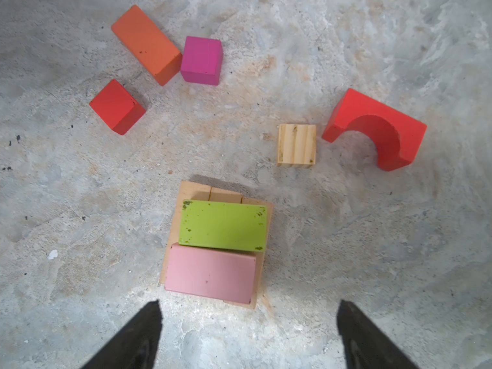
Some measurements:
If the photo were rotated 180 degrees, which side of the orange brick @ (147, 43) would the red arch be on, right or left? left
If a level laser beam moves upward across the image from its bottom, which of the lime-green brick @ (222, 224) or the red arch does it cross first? the lime-green brick
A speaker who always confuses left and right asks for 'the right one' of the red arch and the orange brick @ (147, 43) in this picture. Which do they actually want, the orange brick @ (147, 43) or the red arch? the orange brick
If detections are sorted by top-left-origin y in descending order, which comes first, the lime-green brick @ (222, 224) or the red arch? the lime-green brick
